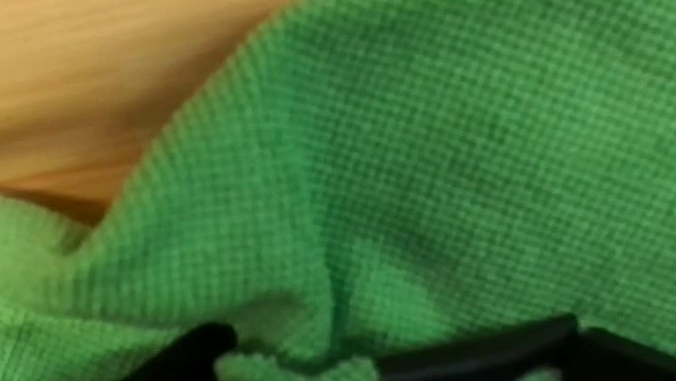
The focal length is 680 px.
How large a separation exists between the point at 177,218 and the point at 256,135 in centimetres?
2.1

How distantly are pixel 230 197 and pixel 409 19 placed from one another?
0.044 meters

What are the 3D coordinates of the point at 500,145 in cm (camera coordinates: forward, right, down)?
(12.6, 2.9, -0.8)

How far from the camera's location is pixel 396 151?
127 millimetres

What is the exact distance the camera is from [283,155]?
125 mm

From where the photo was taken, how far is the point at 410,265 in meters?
0.133

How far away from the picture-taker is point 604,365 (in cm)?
12.5

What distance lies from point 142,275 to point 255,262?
22 mm

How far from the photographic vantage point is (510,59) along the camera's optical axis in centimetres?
12.3

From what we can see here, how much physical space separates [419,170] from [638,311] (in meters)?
0.049

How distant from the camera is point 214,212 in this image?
0.404ft

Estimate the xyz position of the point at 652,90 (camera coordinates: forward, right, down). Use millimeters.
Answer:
(125, 54, -17)

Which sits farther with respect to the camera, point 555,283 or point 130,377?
point 555,283

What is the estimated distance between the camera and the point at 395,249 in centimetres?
13.2

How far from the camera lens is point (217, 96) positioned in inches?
4.73

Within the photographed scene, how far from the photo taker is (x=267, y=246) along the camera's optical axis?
12.5cm

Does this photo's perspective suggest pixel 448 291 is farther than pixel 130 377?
Yes

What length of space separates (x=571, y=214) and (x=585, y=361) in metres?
0.027

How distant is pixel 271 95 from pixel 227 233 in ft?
0.087

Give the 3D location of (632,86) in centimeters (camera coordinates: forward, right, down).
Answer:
(12.5, 5.1, -1.8)

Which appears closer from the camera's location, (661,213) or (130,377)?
(130,377)
